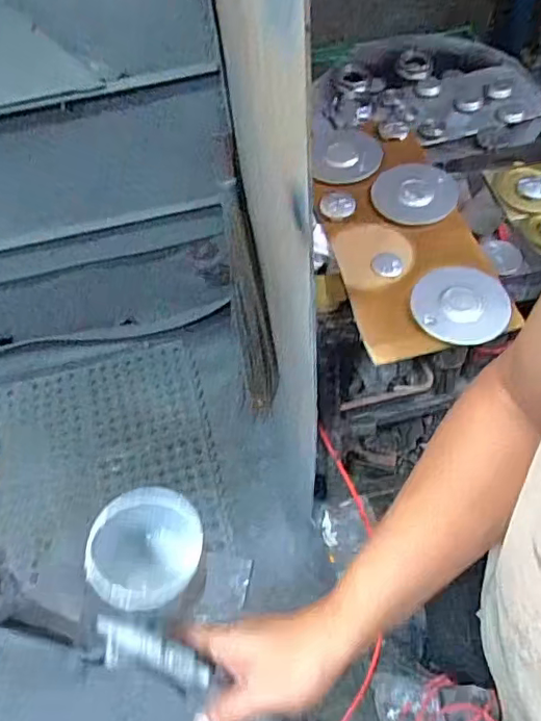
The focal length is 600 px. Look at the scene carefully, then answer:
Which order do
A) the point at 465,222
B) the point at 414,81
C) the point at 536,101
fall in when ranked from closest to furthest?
the point at 465,222 < the point at 536,101 < the point at 414,81

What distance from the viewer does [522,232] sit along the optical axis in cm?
102.8

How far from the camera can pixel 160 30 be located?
3.656 feet

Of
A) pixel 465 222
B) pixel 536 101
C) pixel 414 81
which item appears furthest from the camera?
pixel 414 81

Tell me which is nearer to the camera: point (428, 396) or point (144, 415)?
point (428, 396)

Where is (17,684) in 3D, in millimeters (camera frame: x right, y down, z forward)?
(-556, 712, 1308)

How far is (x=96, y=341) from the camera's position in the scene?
5.746 ft

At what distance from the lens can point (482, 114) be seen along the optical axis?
4.605ft

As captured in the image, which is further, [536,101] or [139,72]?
[536,101]

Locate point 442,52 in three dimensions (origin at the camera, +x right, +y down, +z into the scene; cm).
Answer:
(45.7, -81.0, 161.7)

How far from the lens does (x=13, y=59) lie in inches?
50.92

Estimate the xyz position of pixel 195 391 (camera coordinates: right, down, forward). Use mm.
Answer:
(-207, 89, 1677)

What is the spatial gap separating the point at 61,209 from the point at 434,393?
92.0 cm

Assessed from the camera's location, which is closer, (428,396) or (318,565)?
(428,396)

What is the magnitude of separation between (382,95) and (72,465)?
1.225 metres

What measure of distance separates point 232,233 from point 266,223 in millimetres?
89

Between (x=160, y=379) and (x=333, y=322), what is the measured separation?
88.7 cm

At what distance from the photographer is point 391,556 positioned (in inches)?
17.17

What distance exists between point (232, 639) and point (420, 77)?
1.533m

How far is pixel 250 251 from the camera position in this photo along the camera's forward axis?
1.513 m

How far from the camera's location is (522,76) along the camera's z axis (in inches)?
56.68

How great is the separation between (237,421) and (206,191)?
0.611 m

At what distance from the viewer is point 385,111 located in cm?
144.0
